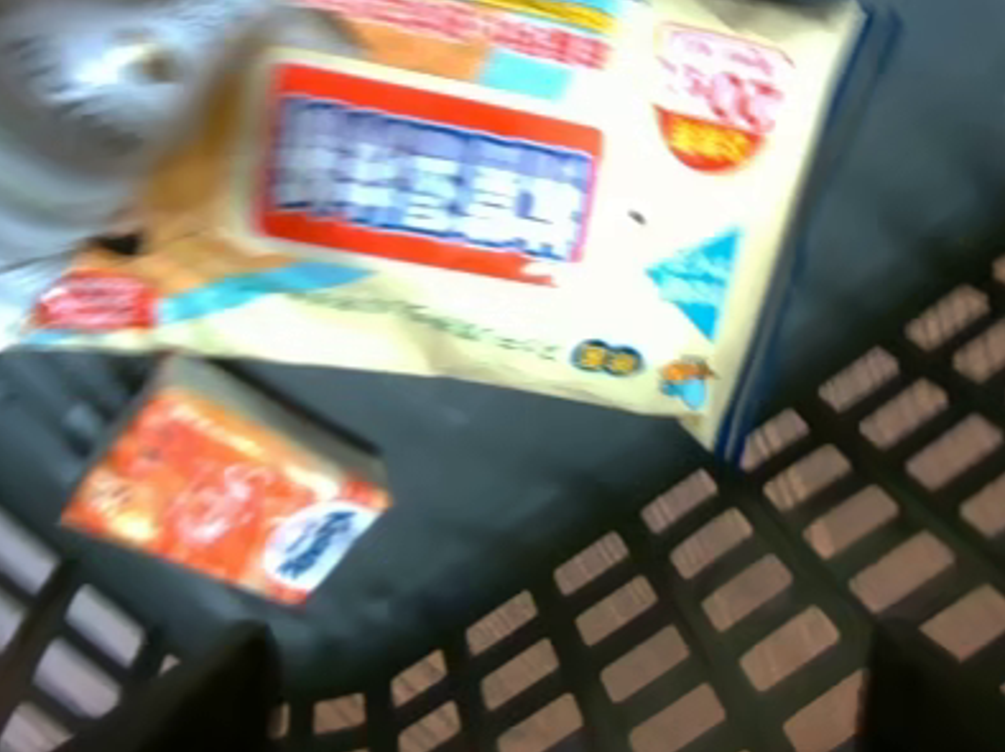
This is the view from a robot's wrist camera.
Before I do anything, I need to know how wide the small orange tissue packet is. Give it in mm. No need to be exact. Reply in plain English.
The real-world width of the small orange tissue packet is close to 72 mm.
